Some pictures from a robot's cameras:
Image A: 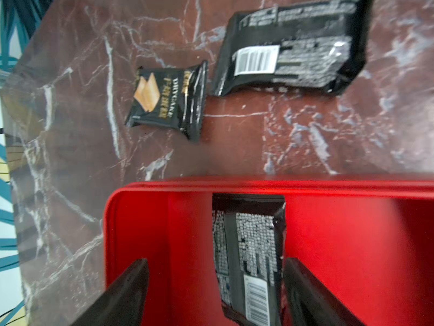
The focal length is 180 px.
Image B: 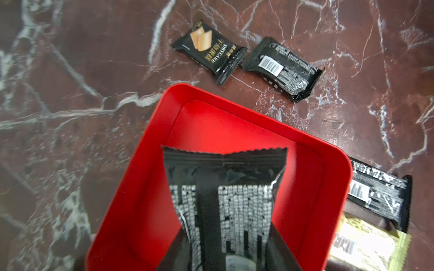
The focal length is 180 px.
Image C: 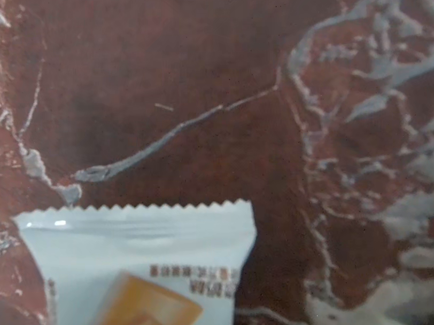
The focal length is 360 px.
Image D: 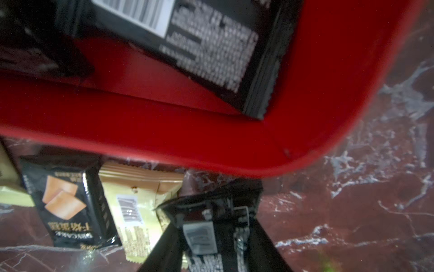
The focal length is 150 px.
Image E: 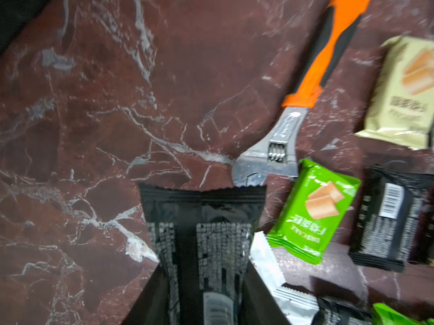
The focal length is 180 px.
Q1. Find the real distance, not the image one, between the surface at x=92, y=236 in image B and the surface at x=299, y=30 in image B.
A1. approximately 357 millimeters

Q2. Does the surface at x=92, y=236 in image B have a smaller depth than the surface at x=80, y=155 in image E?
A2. no

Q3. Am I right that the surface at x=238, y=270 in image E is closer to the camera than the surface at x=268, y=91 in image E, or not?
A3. yes

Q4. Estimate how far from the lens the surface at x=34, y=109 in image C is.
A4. approximately 97 millimeters

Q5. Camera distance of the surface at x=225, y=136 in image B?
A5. approximately 221 millimeters

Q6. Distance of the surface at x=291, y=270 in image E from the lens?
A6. approximately 182 millimeters

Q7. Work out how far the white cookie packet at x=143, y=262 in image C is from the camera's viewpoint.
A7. approximately 79 millimeters

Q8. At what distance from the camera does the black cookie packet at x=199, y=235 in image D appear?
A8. approximately 76 millimeters

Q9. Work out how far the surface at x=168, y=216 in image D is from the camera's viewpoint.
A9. approximately 84 millimeters

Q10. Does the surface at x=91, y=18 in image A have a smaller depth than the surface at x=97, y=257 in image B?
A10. no

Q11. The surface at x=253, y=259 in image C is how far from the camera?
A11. approximately 102 millimeters

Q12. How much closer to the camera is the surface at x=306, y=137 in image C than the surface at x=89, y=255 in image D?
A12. 49 millimeters

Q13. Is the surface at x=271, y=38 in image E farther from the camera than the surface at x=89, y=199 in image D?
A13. yes

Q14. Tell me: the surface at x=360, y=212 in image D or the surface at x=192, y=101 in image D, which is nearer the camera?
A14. the surface at x=192, y=101 in image D

